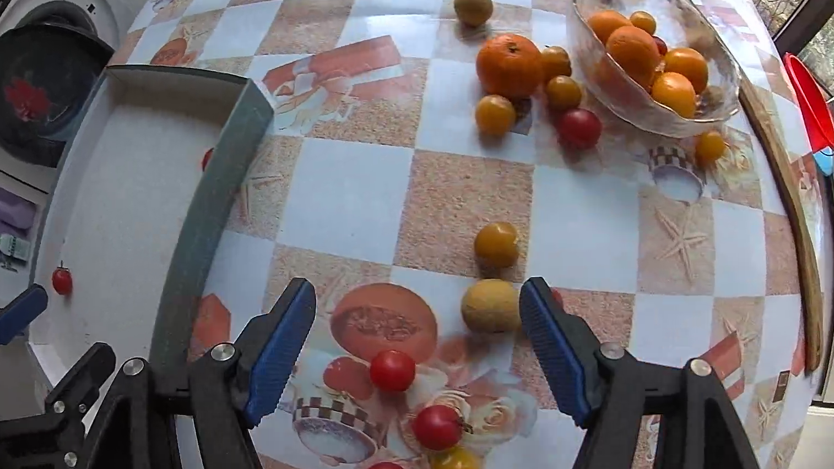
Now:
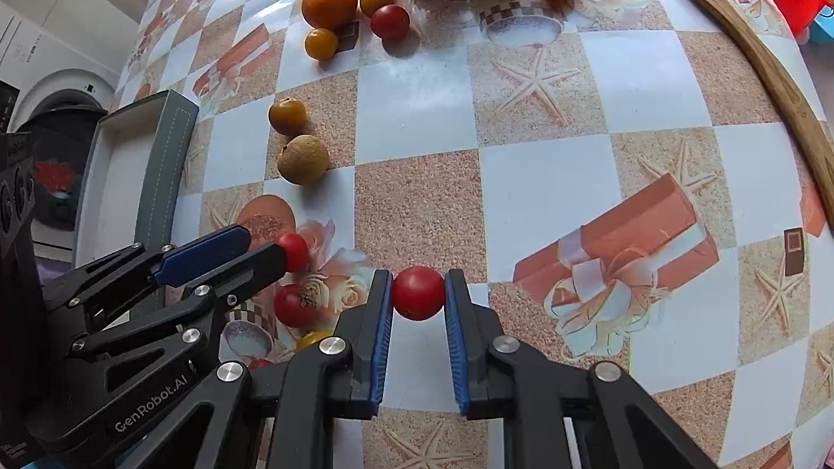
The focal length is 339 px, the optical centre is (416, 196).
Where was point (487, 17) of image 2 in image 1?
[654, 157]
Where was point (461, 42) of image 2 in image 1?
[634, 177]
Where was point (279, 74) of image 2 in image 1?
[419, 123]
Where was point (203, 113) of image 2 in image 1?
[282, 124]
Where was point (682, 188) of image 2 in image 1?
[739, 341]
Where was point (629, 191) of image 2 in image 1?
[714, 342]
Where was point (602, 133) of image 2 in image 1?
[710, 295]
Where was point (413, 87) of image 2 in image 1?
[591, 213]
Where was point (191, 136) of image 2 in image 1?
[258, 150]
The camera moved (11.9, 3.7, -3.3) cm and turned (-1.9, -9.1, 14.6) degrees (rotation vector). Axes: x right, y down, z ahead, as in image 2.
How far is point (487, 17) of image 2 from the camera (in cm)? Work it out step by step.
Match in image 1: (654, 157)
Lens distortion: too large to triangulate
Estimated depth ~ 17.8 cm
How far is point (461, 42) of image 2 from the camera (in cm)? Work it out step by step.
Match in image 1: (634, 177)
Lens distortion: too large to triangulate
Estimated depth ~ 17.8 cm
